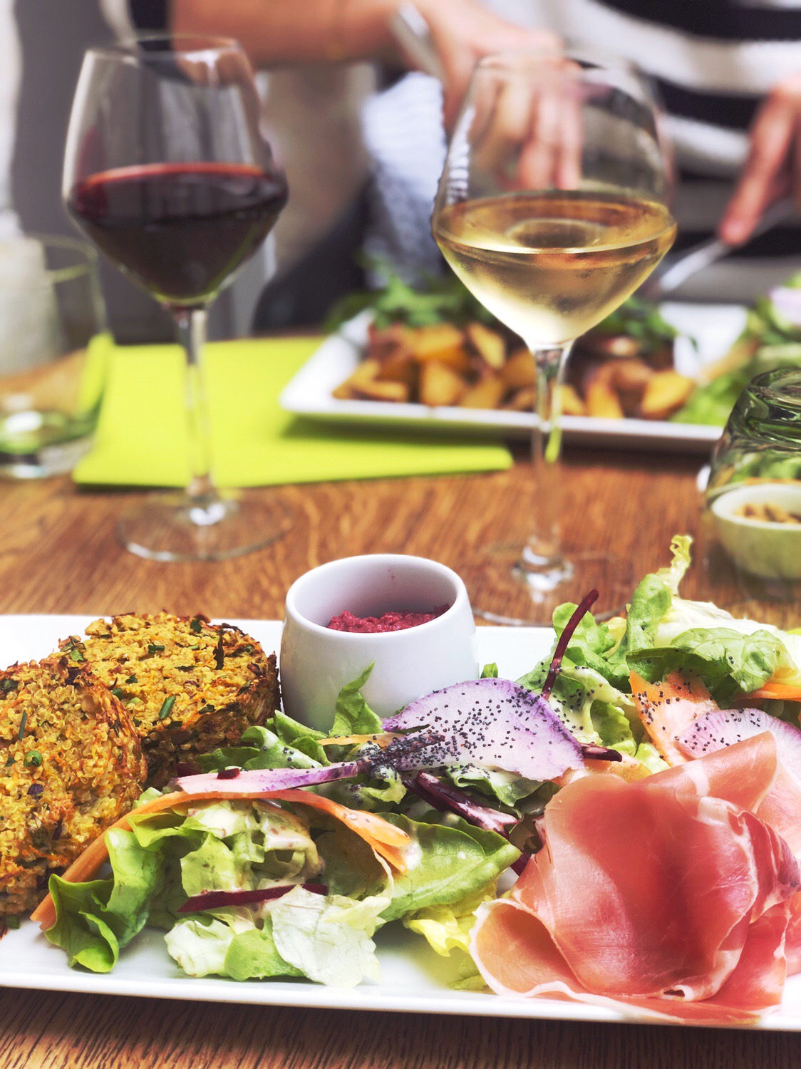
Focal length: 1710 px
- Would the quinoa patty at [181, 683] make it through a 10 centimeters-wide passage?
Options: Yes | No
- Yes
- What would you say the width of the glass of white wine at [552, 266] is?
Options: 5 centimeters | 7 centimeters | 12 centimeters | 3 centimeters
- 7 centimeters
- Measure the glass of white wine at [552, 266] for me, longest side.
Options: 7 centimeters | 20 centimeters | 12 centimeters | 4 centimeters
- 20 centimeters
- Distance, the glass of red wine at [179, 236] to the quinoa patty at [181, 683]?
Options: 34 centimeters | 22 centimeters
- 22 centimeters
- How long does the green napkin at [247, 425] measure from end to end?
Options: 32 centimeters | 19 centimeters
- 19 centimeters
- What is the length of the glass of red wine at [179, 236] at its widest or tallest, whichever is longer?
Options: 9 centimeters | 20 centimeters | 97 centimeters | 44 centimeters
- 20 centimeters
